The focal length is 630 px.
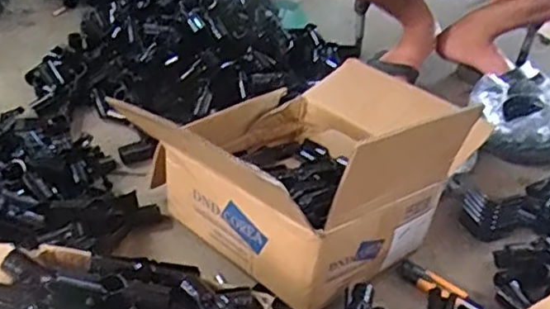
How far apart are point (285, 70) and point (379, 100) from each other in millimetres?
228

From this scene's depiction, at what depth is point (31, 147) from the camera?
1063mm

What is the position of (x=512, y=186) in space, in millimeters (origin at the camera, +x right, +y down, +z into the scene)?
(426, 57, 1146)

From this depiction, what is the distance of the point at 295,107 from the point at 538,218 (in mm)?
447

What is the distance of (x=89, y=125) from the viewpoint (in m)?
1.214

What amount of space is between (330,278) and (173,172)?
0.993 ft

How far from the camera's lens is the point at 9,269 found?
729mm

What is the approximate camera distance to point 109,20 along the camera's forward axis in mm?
1354

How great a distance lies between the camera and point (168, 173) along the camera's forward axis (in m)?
0.982

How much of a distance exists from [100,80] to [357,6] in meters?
0.593

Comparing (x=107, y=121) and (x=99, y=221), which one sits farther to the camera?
(x=107, y=121)

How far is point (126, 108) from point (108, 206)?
0.669ft

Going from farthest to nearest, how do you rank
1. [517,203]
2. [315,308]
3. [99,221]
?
[517,203]
[99,221]
[315,308]

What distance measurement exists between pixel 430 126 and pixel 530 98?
575 mm

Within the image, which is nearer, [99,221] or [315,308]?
[315,308]

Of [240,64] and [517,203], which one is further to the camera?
[240,64]

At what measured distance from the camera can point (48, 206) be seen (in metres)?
0.915

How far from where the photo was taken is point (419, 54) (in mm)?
1362

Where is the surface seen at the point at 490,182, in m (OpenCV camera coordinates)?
(0.388, 0.050, 1.146)

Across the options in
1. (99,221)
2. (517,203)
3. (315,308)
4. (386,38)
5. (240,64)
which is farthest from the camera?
(386,38)

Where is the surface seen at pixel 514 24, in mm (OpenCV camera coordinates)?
(502, -273, 1343)

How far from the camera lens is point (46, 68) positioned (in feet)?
4.178

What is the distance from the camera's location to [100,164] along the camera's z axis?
109.6 centimetres
